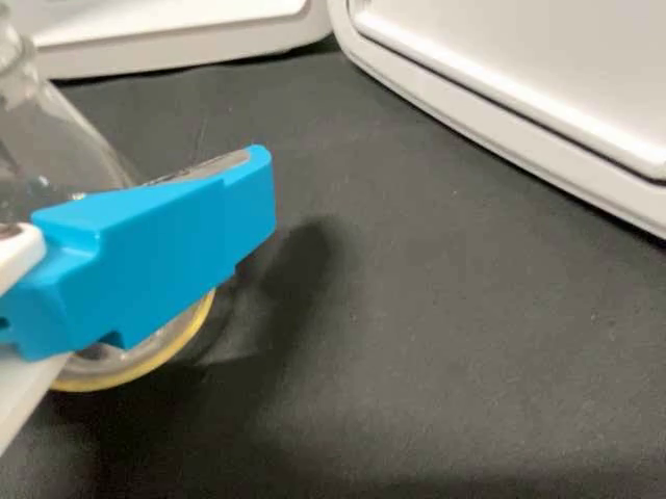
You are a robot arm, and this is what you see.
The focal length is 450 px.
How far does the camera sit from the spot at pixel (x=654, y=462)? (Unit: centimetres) 13.8
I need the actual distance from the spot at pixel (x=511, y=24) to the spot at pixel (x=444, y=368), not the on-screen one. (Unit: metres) 0.149
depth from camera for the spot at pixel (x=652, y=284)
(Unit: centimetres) 17.9
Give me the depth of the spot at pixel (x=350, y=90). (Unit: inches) 11.6
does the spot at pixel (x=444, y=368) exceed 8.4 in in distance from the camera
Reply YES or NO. NO
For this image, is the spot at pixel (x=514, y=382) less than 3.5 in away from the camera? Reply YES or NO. NO
